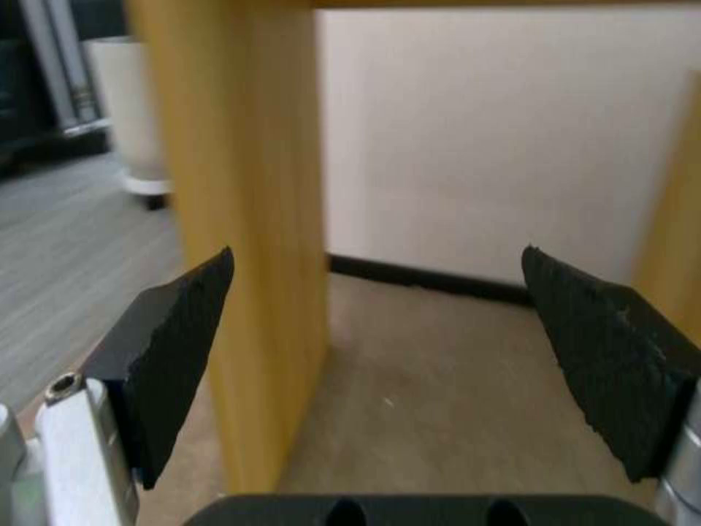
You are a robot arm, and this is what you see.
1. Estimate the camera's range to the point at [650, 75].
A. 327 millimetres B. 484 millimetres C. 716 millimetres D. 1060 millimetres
C
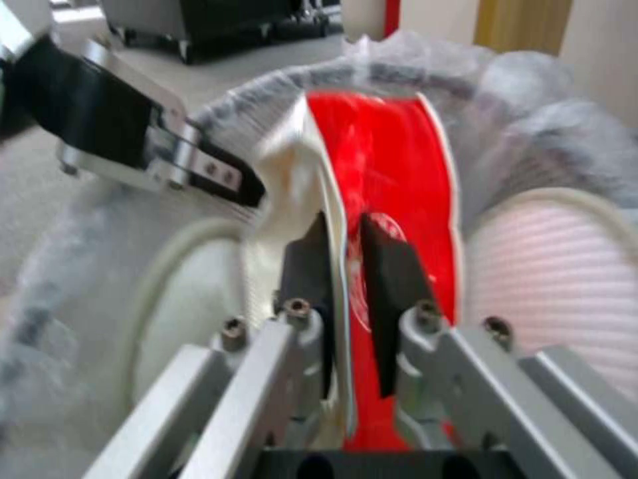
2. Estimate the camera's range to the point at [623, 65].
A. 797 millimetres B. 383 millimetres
A
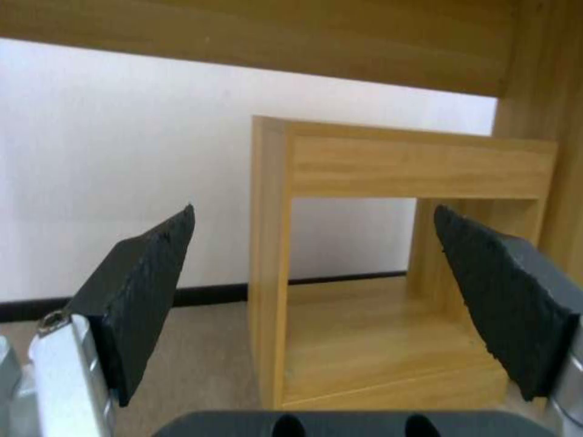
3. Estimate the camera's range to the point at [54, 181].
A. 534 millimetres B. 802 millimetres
B
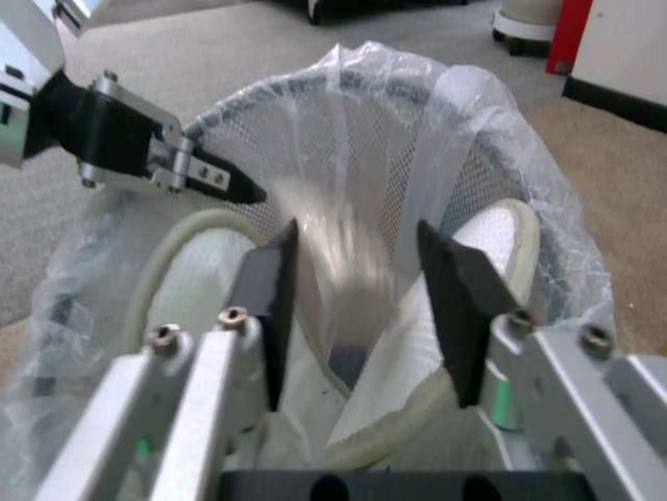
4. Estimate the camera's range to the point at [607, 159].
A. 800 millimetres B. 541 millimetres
A
